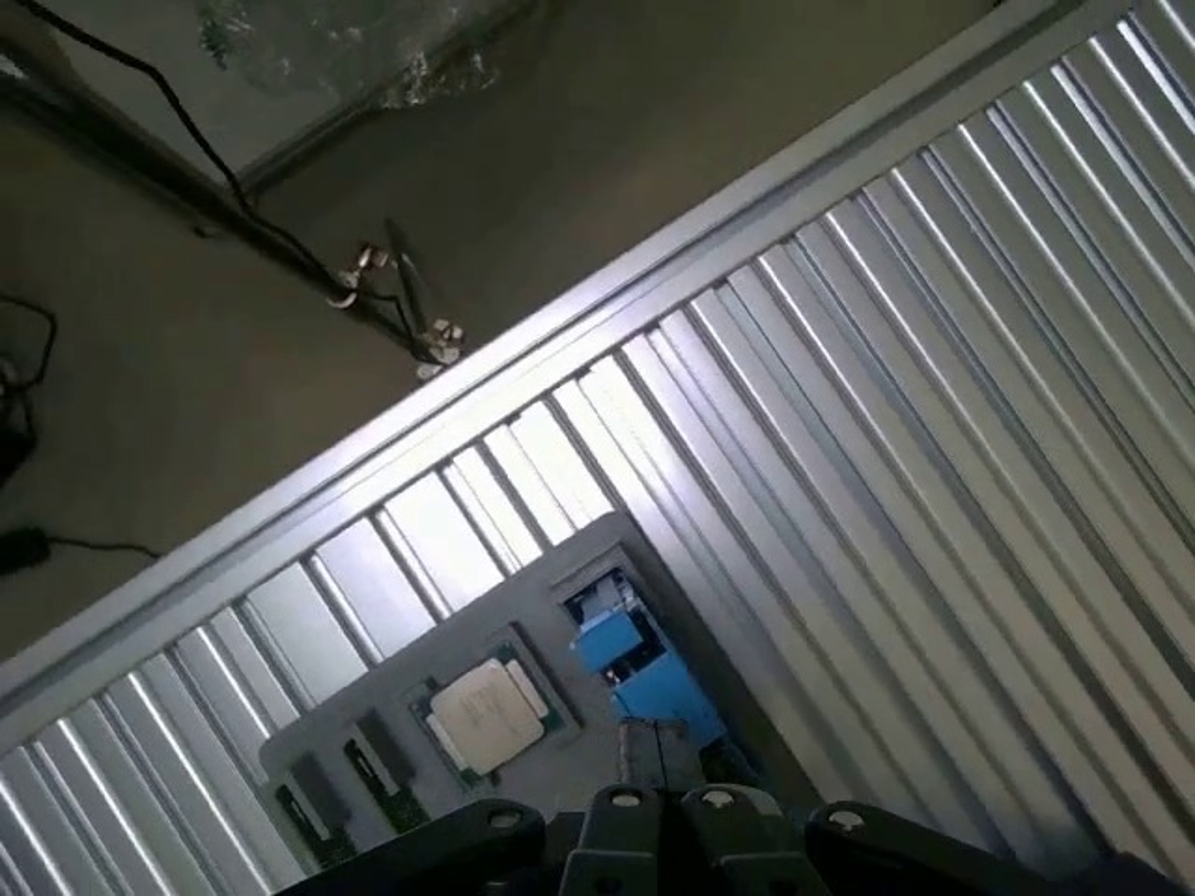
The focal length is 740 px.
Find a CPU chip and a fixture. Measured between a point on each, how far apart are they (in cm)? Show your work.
CPU chip: at (488, 714), depth ≈ 32.4 cm
Fixture: at (316, 770), depth ≈ 33.1 cm
Difference across the image ≈ 8.4 cm
Depth difference = 33.1 - 32.4 = 0.7 cm
Straight-line distance = sqrt(difference across the image^2 + depth difference^2) = sqrt(8.4^2 + 0.7^2) = 8.4 cm
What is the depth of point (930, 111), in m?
0.361
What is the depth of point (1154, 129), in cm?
36.0
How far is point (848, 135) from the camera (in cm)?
35.9
